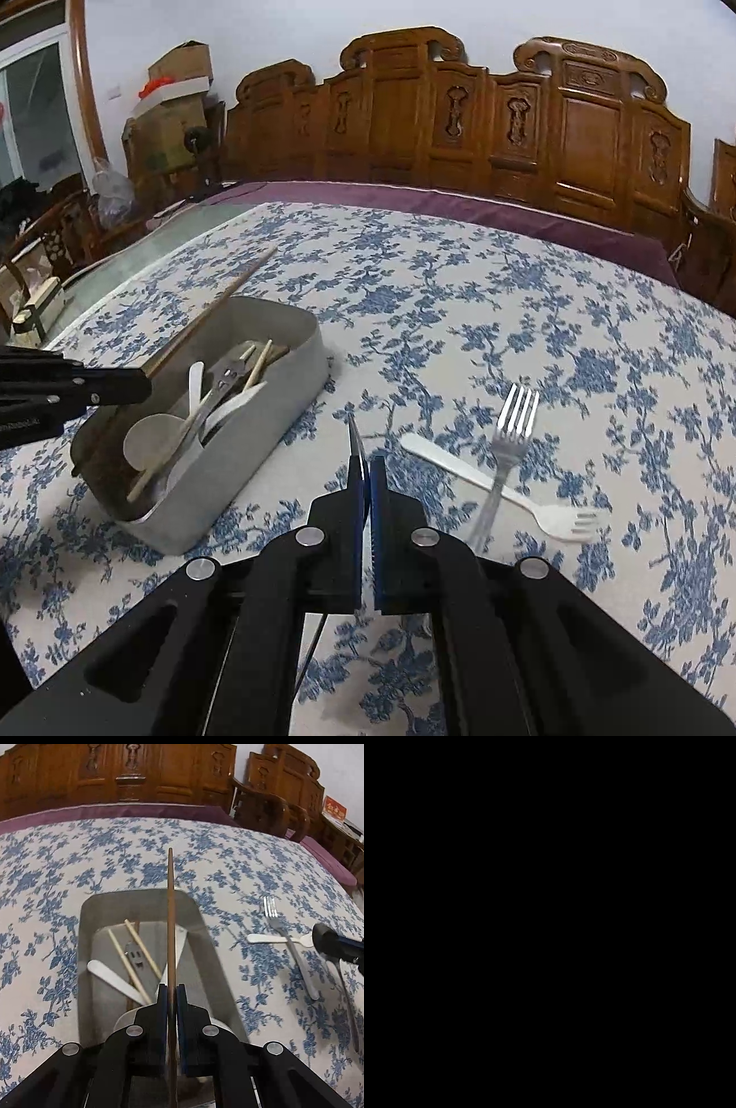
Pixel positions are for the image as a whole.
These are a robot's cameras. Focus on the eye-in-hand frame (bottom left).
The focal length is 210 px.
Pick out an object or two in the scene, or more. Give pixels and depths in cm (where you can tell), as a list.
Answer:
- white plastic spoon (119, 983): 18.1 cm
- long brown chopstick (171, 919): 15.1 cm
- grey tray (206, 939): 20.5 cm
- thin metal handle (346, 996)

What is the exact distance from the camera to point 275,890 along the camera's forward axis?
37.7 centimetres

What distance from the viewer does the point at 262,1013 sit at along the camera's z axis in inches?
8.08

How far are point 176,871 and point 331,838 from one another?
1467mm

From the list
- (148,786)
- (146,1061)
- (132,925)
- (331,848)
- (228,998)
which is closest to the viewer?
(146,1061)

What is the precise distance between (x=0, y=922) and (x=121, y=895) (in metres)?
0.200

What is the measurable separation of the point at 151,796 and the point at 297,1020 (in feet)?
3.879

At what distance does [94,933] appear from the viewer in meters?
0.231

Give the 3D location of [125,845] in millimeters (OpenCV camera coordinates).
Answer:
(-115, -167, 391)

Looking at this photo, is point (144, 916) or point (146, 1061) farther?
point (144, 916)

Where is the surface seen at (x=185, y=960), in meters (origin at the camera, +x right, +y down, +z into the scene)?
(0.004, 0.039, 0.234)

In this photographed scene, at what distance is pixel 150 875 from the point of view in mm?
331

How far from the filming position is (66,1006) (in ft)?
0.559

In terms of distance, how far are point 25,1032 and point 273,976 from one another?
295mm

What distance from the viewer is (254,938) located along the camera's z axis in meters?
0.273

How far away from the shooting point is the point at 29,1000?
6.43 inches

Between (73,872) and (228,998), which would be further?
(73,872)

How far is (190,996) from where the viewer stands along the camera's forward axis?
0.207 meters
